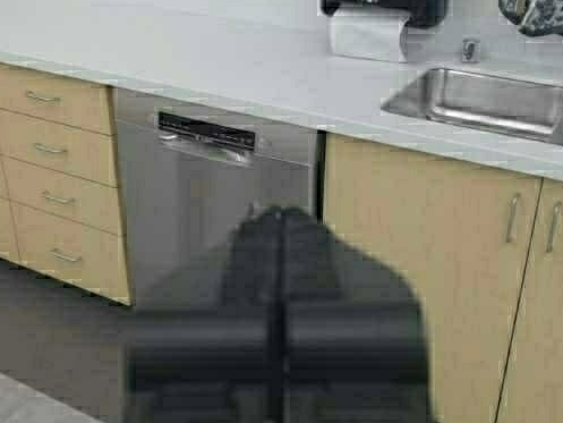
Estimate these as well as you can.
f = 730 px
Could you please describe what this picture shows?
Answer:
It shows a kitchen area with light wood cabinets and drawers, a silver dishwasher, and a pale countertop with a sink, with a dark gripper in the foreground.
What distance separates the dishwasher located at (214, 196) from the camera? In m, please. Answer in a sentence.
Answer:
Its depth is about 1.61 meters.
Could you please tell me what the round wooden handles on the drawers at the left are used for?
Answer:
The drawer handles are metal bars, not round wood.
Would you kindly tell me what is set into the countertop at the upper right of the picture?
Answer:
A metal sink.
Need depth of point (66, 226) from the camera. In m, please. Answer in a sentence.
Answer:
Point (66, 226) sits about 1.95 meters away.
How far away does point (145, 49) sit from the point where this was shot? In m, please. Tell me briefly.
Answer:
Close to 1.76 meters.
